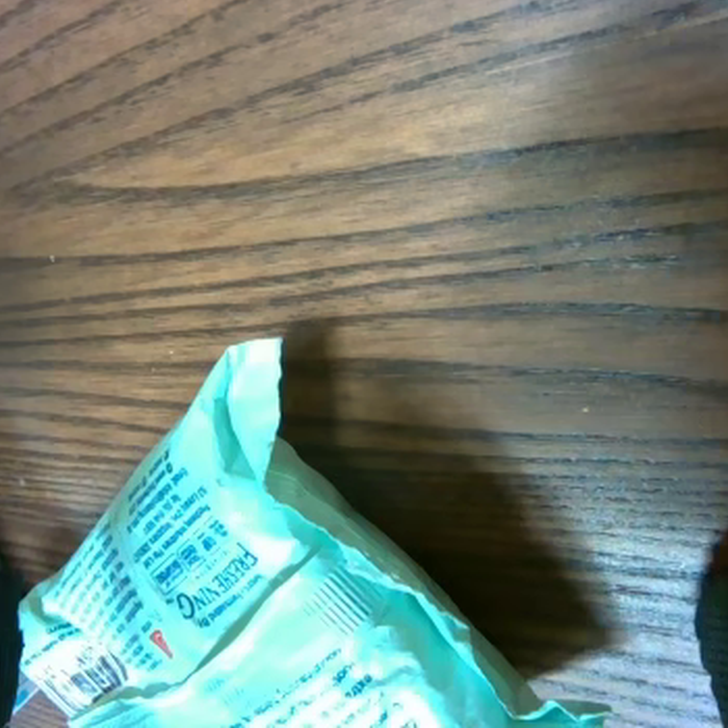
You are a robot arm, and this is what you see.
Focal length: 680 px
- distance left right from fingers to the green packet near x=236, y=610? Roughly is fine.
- Best guess: 2 centimeters left.
